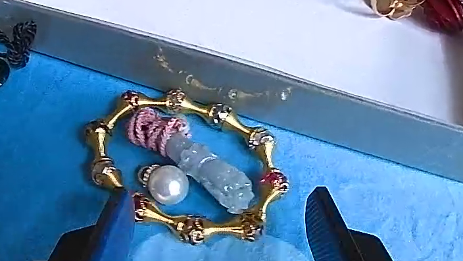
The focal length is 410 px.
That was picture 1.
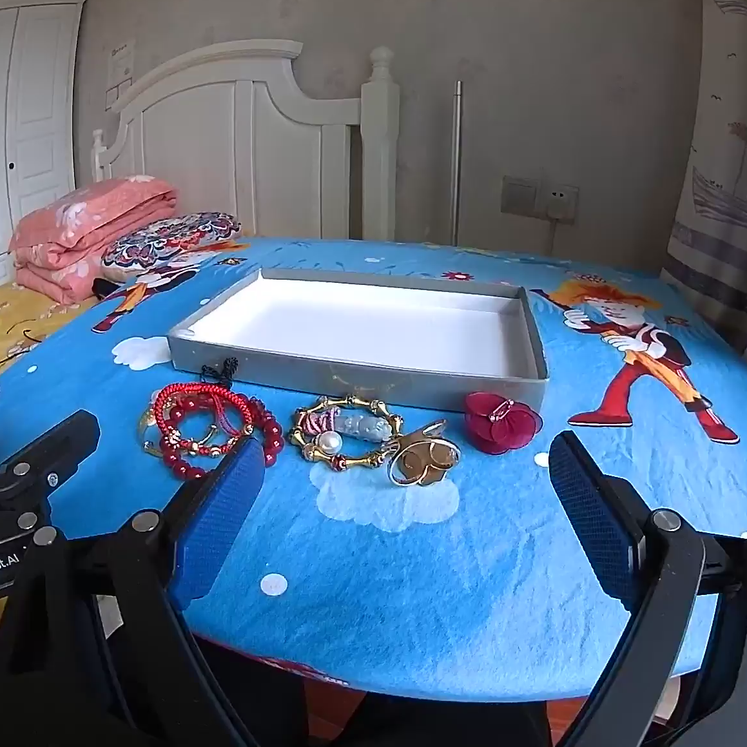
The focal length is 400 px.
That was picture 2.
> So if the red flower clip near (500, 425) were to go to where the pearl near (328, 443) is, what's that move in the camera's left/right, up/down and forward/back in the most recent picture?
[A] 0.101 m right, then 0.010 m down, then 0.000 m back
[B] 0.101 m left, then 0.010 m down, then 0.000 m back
[B]
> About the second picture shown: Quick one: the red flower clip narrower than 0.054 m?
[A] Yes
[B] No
[A]
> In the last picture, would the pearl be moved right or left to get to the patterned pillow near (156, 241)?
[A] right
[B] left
[B]
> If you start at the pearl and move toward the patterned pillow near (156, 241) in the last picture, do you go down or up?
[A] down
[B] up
[B]
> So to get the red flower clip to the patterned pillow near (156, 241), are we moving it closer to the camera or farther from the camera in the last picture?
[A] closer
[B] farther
[B]
